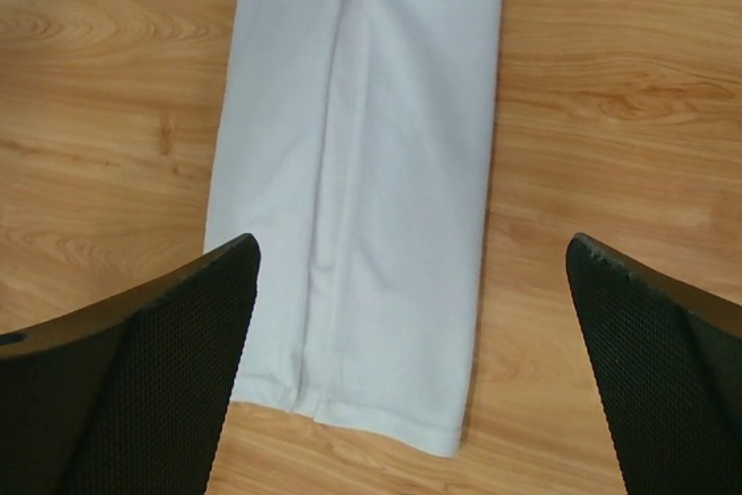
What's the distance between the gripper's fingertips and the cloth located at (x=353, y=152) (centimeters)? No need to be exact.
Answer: About 26 cm.
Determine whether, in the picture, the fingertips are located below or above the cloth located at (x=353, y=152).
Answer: Below.
